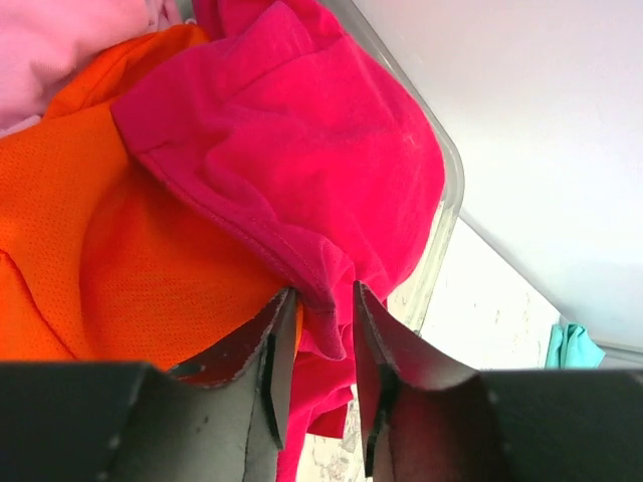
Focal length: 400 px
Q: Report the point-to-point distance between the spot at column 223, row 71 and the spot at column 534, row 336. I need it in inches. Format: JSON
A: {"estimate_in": 27.3}
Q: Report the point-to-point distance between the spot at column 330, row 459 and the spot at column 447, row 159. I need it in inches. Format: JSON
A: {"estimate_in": 12.0}
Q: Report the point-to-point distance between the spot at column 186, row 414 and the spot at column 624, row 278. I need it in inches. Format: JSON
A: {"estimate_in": 26.4}
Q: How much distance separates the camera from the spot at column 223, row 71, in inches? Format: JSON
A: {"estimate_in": 7.0}
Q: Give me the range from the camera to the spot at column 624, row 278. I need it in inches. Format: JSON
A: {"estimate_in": 21.8}
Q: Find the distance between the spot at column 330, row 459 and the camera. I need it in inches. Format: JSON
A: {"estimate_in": 15.0}
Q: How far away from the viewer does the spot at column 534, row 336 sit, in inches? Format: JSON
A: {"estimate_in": 26.9}
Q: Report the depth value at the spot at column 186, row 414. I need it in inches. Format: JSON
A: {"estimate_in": 1.8}
